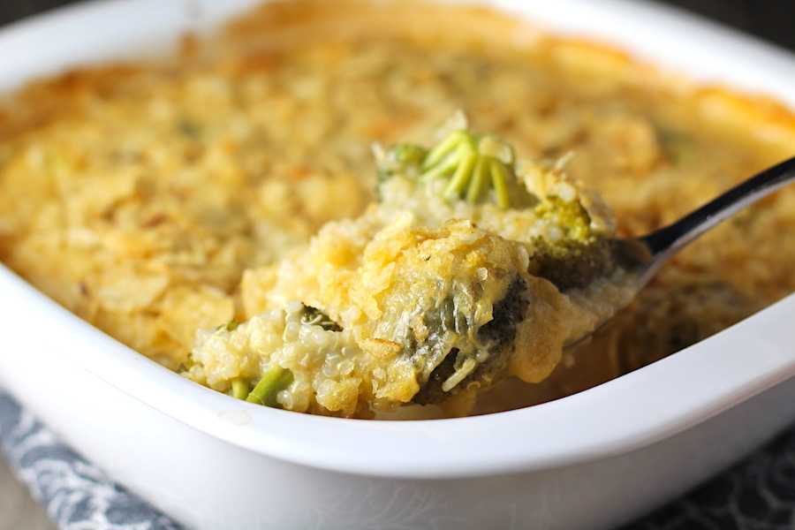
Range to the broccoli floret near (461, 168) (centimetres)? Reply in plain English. Somewhere near 29 cm.
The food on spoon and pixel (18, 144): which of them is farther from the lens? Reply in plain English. pixel (18, 144)
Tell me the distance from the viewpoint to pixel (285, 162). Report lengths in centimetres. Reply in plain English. Approximately 37 cm.
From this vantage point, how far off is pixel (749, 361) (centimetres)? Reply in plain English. Around 26 cm.
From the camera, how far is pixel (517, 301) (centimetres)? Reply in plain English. I'd say 26 cm.
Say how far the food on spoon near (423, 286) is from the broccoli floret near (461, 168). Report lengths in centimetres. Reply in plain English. Just about 5 cm.
